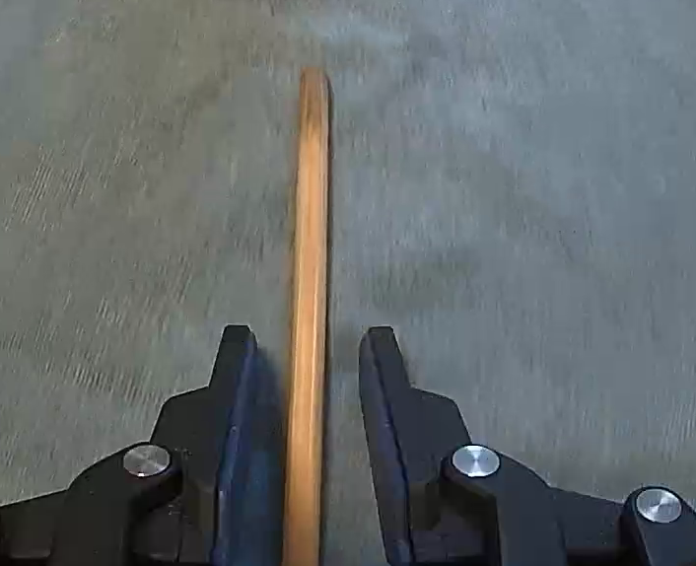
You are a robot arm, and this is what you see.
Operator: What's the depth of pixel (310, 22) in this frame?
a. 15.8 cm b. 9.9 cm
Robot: a.
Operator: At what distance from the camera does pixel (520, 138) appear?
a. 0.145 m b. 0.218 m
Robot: a.
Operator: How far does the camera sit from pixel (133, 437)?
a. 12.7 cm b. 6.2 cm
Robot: a.
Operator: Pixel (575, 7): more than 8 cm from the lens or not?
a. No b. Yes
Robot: b.
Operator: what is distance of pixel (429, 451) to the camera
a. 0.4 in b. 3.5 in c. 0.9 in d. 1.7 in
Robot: b.
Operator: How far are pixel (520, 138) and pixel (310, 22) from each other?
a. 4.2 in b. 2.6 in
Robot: b.
